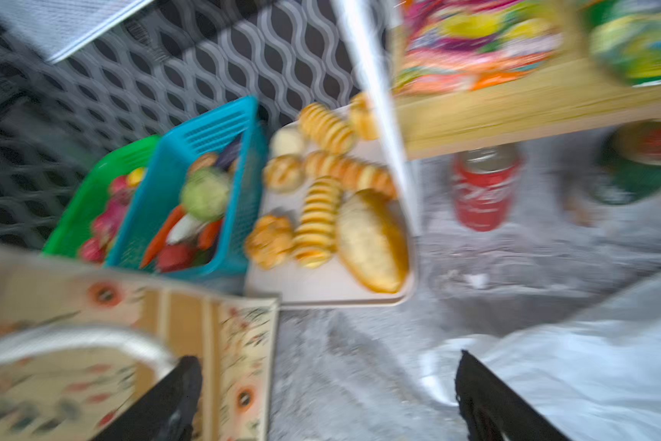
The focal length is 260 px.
Operator: From the fingertips, how far forward (along the gripper axis) is the beige tray at (316, 285) (centimetres)?
Robot: 24.6 centimeters
Operator: How far should you strafe to line up with the beige tray at (316, 285) (centimetres)?
Robot: left: 1.6 centimeters
